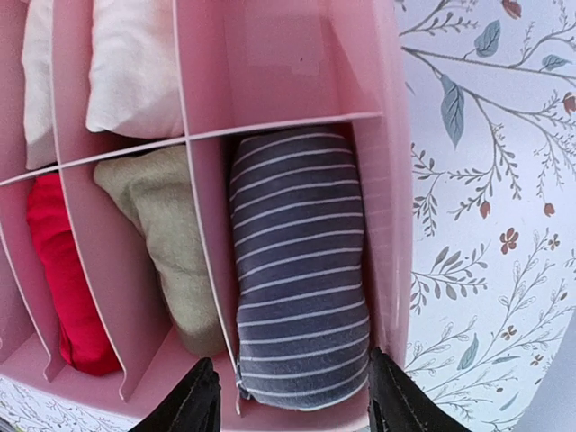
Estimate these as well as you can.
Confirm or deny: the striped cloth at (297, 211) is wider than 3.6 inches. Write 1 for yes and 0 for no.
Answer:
0
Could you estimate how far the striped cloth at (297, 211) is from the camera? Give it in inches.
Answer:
The striped cloth at (297, 211) is at a depth of 4.1 inches.
